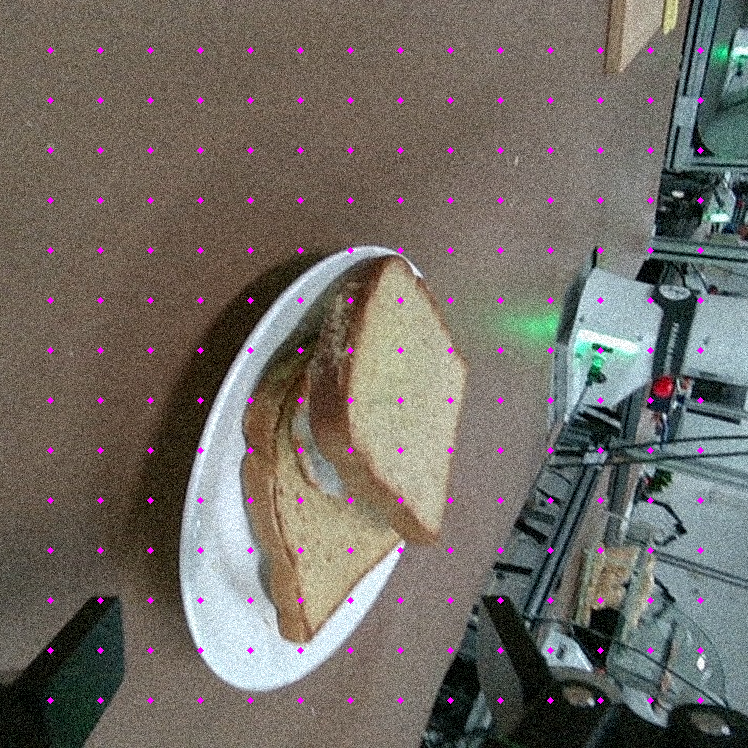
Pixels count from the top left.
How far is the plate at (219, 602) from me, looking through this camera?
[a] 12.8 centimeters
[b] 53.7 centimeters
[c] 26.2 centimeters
[c]

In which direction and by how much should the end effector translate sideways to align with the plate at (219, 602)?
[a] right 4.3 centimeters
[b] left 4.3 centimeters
[b]

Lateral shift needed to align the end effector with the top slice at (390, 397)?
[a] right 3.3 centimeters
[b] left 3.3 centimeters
[a]

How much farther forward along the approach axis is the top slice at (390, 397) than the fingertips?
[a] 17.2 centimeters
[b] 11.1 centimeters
[b]

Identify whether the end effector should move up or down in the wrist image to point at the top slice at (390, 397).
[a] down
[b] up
[b]

